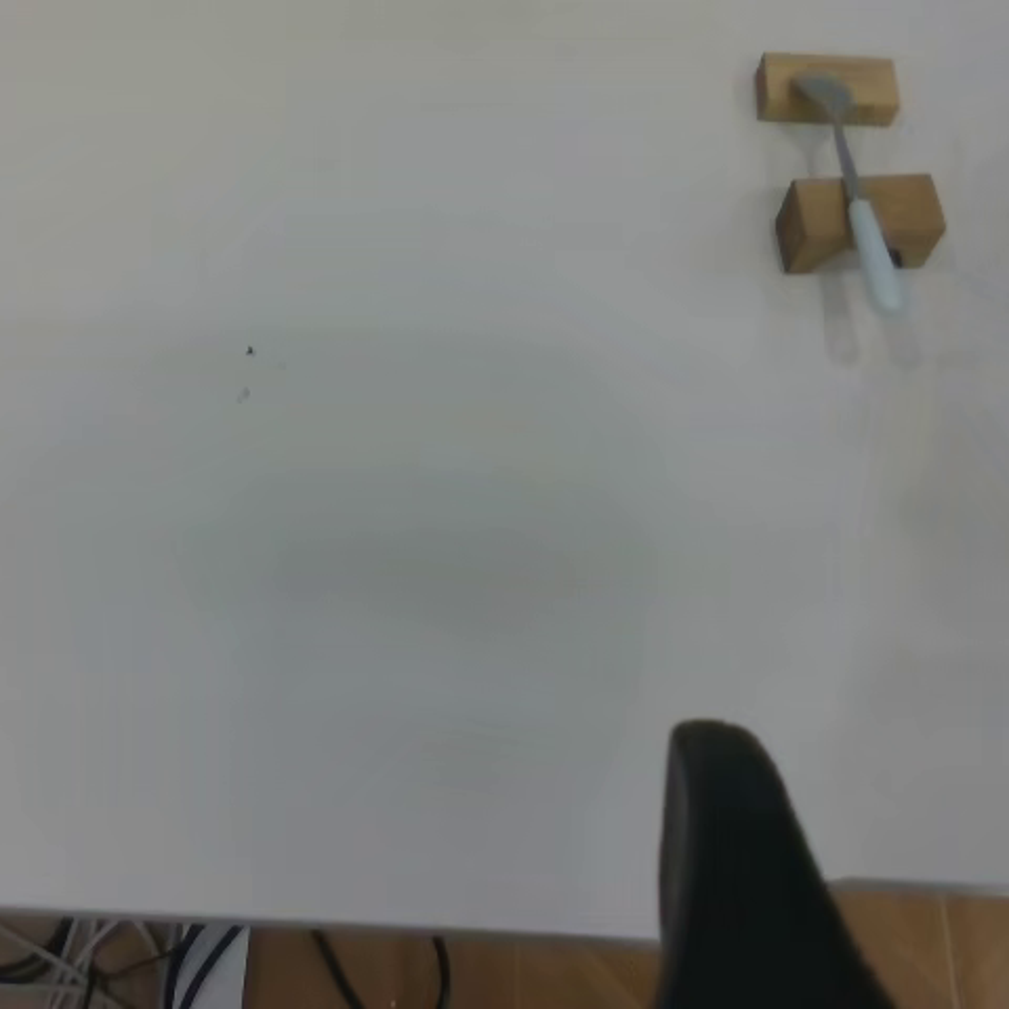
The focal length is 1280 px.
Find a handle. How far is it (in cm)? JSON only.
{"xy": [879, 272], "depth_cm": 52.3}
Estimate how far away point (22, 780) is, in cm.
47.6
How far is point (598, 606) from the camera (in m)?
0.508
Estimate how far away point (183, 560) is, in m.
0.515
